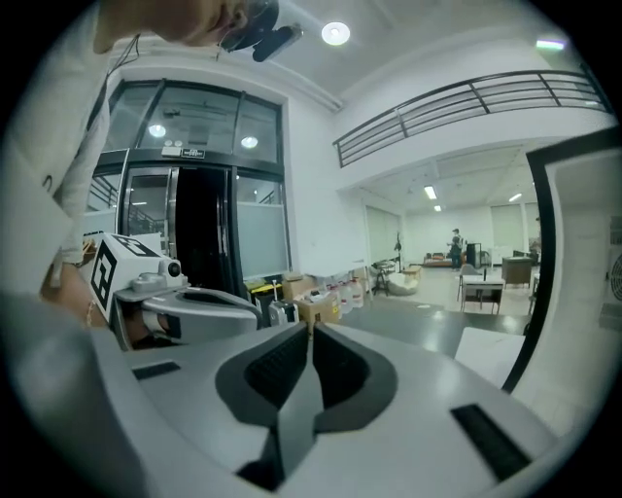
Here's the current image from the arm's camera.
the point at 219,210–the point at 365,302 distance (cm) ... 320
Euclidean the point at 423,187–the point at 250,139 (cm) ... 436
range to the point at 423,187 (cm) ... 330
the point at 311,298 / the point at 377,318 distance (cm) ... 113
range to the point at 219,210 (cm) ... 219
